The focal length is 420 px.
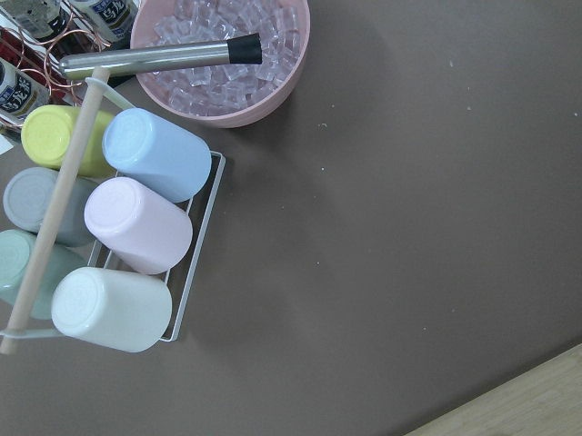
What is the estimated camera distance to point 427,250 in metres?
0.467

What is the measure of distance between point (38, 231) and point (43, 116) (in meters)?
0.104

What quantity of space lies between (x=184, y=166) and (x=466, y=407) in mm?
364

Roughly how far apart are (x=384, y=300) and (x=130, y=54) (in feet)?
1.236

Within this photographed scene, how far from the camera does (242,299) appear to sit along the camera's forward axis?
488 mm

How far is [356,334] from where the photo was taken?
18.16 inches

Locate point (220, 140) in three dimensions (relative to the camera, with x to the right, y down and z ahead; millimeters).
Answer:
(-89, -101, 530)

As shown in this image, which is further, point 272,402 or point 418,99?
point 418,99

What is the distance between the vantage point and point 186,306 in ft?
1.629

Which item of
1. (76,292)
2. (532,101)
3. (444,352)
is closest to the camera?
(76,292)

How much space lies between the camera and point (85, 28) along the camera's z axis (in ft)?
1.921

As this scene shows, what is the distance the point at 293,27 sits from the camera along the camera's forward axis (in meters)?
0.490

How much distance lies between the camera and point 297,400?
0.457 meters

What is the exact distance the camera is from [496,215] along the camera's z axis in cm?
46.2

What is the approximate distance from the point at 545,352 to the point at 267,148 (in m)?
0.375

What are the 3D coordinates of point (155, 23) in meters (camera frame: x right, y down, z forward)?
(-0.157, -0.229, 0.489)

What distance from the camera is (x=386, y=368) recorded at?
17.70 inches

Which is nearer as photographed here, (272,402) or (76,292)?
(76,292)

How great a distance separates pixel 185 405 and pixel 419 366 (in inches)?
10.26

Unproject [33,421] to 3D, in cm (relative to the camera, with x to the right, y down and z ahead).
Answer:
(-30.6, 23.9, 49.7)

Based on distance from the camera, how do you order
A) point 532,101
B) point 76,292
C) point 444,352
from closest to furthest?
1. point 76,292
2. point 444,352
3. point 532,101

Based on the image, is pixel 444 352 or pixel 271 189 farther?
pixel 271 189

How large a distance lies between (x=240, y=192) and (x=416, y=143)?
0.215m
